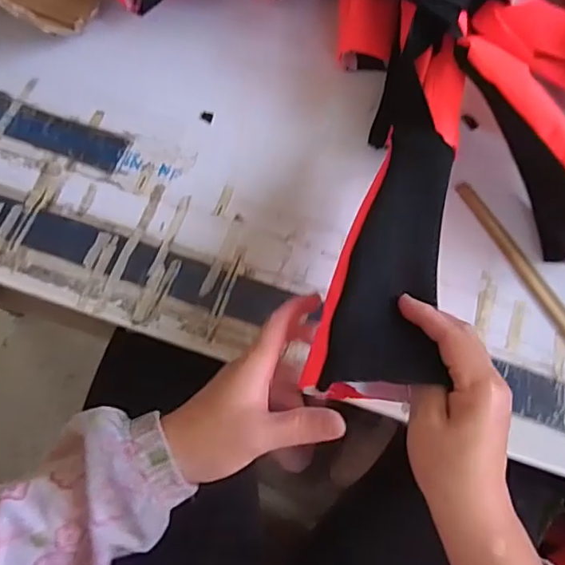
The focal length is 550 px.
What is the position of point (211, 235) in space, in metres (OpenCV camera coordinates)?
(-0.066, -0.047, 0.519)

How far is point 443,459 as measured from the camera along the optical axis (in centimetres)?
33.8

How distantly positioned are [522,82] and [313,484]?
0.731 m

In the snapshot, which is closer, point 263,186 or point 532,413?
point 532,413

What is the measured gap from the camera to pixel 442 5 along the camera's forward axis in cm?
47.7

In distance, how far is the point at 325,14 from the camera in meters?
0.576

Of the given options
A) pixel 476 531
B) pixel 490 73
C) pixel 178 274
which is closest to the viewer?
pixel 476 531

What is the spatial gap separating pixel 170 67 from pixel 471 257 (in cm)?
36.3

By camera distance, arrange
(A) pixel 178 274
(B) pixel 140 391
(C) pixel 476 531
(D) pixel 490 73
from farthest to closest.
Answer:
(B) pixel 140 391
(A) pixel 178 274
(D) pixel 490 73
(C) pixel 476 531

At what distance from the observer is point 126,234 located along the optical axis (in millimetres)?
518

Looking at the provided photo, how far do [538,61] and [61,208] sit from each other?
1.609 feet

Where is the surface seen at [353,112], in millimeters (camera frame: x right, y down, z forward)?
(74, -177, 549)

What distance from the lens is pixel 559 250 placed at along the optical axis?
19.29 inches

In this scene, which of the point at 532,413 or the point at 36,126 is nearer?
the point at 532,413

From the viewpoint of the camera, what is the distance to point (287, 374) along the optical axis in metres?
0.461

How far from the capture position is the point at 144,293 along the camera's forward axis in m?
0.502

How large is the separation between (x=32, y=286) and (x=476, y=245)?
40.4 cm

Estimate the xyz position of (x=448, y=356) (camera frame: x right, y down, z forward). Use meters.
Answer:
(0.106, 0.045, 0.354)

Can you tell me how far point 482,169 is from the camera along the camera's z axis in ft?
1.722

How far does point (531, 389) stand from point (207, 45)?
1.525 feet

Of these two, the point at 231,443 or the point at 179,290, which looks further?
the point at 179,290

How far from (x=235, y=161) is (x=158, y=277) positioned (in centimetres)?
13.5

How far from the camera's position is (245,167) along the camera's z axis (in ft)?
1.765
